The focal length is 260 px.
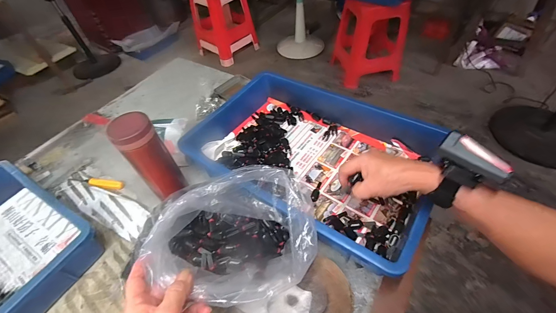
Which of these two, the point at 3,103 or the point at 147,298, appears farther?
the point at 3,103

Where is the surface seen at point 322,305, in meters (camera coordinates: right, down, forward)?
(0.062, 0.205, 0.361)

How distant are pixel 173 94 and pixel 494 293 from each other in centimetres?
123.0

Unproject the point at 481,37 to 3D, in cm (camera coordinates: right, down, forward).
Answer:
(142.6, -83.1, 183.5)

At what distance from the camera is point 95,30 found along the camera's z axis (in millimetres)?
2102

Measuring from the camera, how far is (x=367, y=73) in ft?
5.487

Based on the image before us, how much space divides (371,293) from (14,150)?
2.275 metres

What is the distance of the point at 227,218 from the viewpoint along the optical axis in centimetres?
37.9

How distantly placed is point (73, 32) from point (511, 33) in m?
3.155

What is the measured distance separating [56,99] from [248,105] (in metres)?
1.985

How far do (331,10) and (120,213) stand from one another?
2.100 meters

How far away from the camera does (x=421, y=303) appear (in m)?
0.924

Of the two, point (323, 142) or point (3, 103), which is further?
point (3, 103)

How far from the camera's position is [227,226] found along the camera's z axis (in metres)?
0.375

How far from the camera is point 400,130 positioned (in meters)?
0.505

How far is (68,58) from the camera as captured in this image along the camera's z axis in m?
2.015

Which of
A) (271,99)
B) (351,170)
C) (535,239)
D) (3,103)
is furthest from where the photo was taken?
(3,103)

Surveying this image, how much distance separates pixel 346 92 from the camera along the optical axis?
1.717 m

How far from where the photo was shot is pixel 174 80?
786mm

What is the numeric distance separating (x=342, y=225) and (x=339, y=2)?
1.997 metres

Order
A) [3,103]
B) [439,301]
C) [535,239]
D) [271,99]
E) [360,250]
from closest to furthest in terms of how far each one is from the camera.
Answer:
[535,239] → [360,250] → [271,99] → [439,301] → [3,103]

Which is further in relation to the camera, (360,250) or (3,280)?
(3,280)

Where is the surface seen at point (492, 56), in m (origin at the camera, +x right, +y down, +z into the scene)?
(1.526, -0.709, 1.861)
